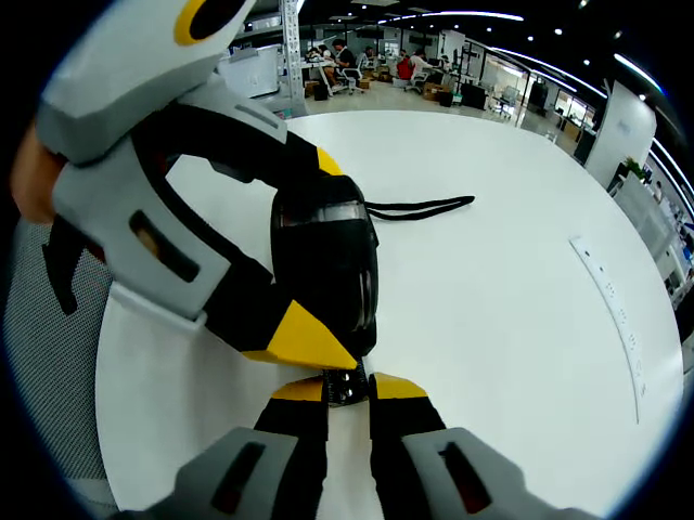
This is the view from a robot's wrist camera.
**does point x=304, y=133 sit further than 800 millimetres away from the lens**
no

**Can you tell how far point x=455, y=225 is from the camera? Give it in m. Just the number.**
0.198

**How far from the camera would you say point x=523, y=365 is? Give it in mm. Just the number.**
119

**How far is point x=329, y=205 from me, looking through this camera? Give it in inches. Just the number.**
3.5

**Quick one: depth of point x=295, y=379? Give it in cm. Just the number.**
12.3

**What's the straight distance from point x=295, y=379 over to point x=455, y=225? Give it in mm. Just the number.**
186

